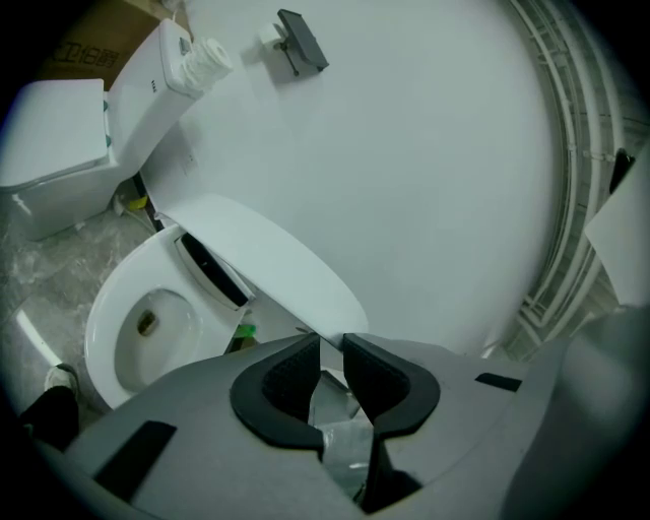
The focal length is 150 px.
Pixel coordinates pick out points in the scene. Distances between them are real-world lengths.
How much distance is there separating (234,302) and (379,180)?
0.671 meters

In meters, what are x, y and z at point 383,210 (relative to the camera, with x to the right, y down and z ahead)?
(0.206, -0.191, 0.566)

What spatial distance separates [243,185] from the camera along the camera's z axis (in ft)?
1.640

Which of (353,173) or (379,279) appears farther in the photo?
(379,279)

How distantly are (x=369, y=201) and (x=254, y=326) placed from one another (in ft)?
3.110

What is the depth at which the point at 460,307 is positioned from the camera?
2.874 ft

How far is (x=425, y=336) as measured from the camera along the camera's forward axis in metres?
1.023

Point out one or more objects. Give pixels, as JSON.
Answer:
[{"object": "open bowl", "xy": [122, 327]}]

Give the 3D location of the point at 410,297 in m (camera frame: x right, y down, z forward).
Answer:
(0.451, 0.210, 0.795)

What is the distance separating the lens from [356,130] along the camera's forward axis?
427 mm

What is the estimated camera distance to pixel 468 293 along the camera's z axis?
812 millimetres

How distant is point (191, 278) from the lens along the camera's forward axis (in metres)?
0.360

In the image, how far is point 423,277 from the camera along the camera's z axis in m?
0.731

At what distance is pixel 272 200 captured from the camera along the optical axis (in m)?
0.535

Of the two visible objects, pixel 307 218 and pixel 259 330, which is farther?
pixel 259 330

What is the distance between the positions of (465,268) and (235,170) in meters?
1.214

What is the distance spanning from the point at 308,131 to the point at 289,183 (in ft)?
0.626

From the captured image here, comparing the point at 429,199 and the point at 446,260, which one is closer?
the point at 429,199
